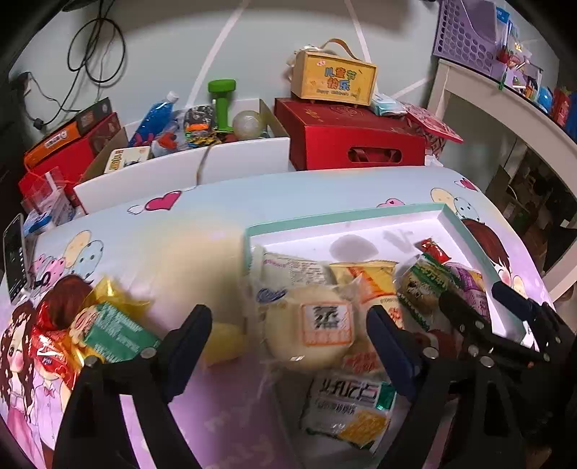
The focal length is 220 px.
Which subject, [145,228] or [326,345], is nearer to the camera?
[326,345]

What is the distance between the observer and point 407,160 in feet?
1.47

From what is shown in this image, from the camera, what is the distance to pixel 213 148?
11.97 inches

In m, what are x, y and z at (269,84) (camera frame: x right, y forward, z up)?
(-0.050, 0.488, 0.450)

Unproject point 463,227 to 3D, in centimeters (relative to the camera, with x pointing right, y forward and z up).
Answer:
(25.2, 24.3, 3.0)

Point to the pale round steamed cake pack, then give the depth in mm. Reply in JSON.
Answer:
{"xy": [317, 332], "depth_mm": 114}

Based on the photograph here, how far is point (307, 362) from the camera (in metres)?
0.11

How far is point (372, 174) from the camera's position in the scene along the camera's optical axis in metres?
0.35

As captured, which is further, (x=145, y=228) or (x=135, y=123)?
(x=135, y=123)

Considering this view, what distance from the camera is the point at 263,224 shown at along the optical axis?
21.7 cm

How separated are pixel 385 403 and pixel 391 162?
47.5 centimetres

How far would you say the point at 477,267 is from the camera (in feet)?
0.73

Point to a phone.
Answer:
(14, 255)

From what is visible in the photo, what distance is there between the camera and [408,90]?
1.800 feet

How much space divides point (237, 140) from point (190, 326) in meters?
0.42

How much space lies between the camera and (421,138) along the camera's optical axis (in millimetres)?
427

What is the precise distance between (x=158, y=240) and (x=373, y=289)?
23.7 cm

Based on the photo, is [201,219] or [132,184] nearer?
[201,219]

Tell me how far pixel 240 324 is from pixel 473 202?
453mm
